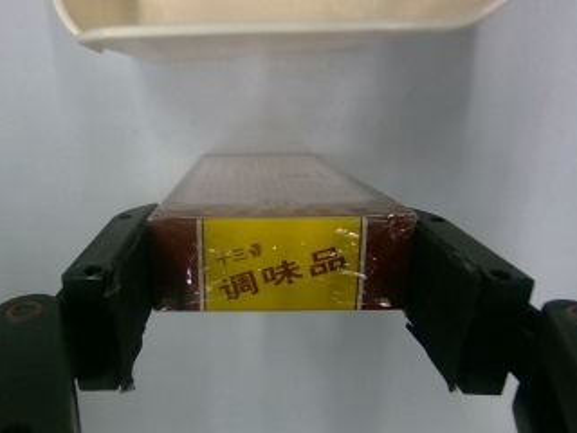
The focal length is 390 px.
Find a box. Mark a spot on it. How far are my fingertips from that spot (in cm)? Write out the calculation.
Where the fingertips would meet: pixel (266, 239), depth ≈ 11.2 cm
Box: pixel (280, 237), depth ≈ 8.1 cm
Ahead = object depth − fingertip depth = 8.1 − 11.2 = -3.1 cm
Right of the fingertips ≈ 0.0 cm
Down from the fingertips ≈ -0.2 cm
Straight-line distance = √(ahead² + right² + down²) = √((-3.1)² + 0.0² + (-0.2)²) = 3.1 cm
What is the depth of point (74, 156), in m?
0.204
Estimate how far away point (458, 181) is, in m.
0.204
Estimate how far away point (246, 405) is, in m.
0.242
